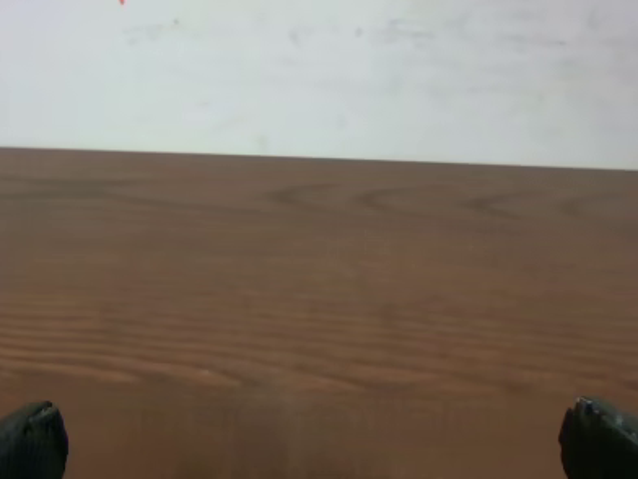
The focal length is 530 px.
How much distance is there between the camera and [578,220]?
0.514 metres

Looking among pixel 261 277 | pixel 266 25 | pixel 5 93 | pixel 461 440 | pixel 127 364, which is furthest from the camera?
pixel 5 93

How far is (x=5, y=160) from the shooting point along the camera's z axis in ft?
1.967

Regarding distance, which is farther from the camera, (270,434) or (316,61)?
(316,61)

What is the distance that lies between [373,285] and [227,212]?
0.172m

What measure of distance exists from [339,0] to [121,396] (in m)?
0.428

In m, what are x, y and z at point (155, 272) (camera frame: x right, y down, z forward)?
(-0.131, 0.027, 0.423)

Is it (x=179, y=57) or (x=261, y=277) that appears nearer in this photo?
(x=261, y=277)

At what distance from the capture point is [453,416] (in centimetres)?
30.9

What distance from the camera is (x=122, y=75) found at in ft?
1.910

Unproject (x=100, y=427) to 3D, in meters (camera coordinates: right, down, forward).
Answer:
(-0.123, 0.106, 0.294)

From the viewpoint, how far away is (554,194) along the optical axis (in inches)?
22.03

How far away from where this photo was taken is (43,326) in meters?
0.365

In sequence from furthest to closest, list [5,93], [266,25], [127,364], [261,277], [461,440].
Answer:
[5,93], [266,25], [261,277], [127,364], [461,440]

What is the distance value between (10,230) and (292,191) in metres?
0.265

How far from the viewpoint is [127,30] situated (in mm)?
558

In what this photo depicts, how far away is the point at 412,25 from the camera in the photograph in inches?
21.58

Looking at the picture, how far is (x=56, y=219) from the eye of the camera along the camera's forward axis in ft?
1.607

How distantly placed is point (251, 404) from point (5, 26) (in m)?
0.505

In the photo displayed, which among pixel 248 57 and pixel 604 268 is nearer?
pixel 604 268

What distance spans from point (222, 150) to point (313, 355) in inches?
13.68

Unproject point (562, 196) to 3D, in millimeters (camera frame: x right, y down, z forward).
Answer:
(256, -45, 557)

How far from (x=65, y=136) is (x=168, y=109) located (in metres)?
0.131
